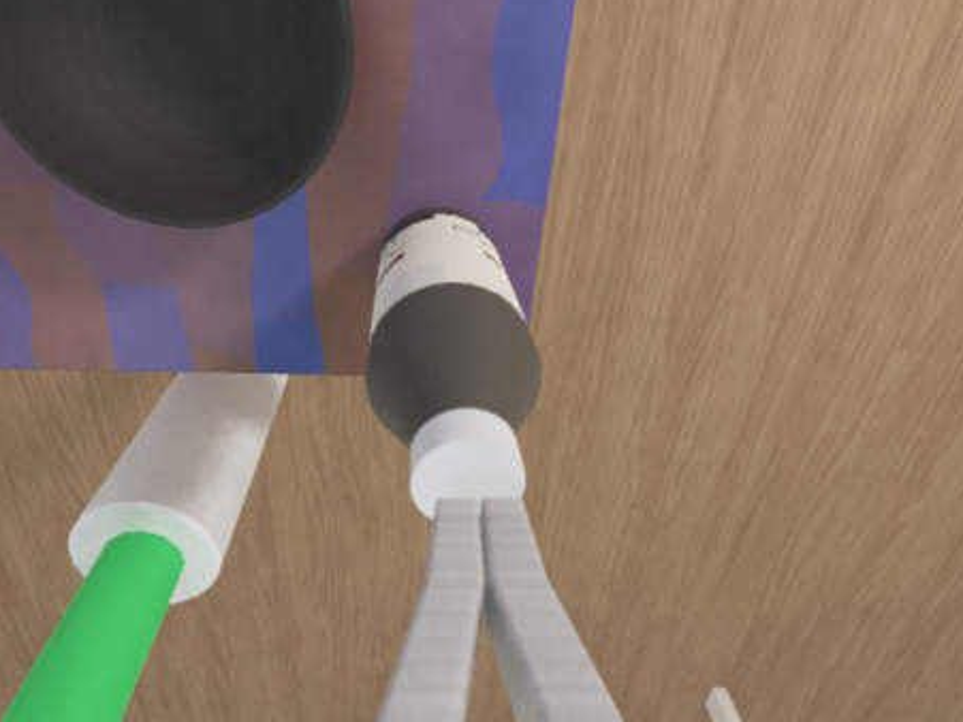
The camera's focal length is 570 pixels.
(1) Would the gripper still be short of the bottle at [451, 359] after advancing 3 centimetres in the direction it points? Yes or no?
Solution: yes
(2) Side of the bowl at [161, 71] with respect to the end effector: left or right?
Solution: left
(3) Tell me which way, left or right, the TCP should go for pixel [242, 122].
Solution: left
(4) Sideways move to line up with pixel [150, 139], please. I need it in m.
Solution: 0.133 to the left
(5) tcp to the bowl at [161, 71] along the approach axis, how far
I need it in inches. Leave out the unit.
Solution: 6.9
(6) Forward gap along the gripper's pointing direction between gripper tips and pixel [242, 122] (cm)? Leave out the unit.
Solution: 17.6
